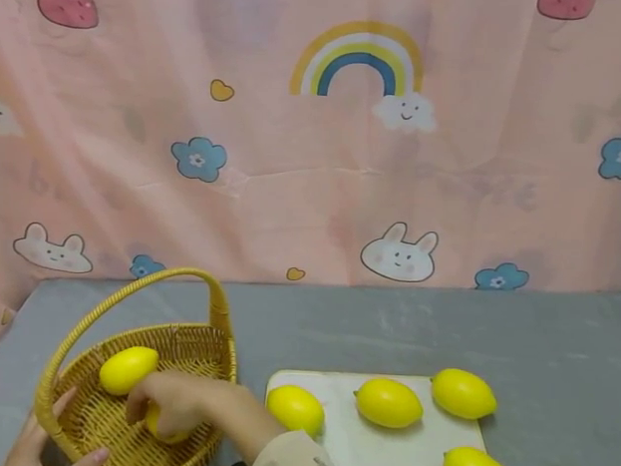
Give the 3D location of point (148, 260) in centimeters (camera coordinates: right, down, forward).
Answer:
(-27.2, 5.1, 80.1)

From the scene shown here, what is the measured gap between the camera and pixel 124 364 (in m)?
0.622

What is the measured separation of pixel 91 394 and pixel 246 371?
0.658ft

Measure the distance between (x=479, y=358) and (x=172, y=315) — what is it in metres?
0.455

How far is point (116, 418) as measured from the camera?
617 mm

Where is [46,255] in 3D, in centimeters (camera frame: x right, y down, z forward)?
(-43.7, 4.0, 78.0)

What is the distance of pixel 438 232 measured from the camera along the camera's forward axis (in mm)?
782

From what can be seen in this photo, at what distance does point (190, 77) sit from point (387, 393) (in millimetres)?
508

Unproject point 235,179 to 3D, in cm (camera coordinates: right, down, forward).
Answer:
(-11.3, -8.9, 71.1)

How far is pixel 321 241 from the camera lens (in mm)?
787

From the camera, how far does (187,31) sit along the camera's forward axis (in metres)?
0.575

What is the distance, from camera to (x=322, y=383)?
0.654 meters

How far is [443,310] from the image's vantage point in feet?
2.591

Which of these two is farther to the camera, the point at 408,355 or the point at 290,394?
the point at 408,355

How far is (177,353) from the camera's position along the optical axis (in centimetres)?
67.9

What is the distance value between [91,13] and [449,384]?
26.17 inches

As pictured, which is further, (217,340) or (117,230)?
(117,230)

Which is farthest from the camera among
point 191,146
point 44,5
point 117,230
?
point 117,230

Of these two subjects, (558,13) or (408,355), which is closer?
(558,13)

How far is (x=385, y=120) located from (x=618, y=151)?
32.7 cm

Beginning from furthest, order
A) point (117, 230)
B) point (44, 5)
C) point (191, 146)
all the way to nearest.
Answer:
point (117, 230) > point (191, 146) > point (44, 5)

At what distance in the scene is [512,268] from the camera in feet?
2.652

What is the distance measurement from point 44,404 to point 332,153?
0.484 metres
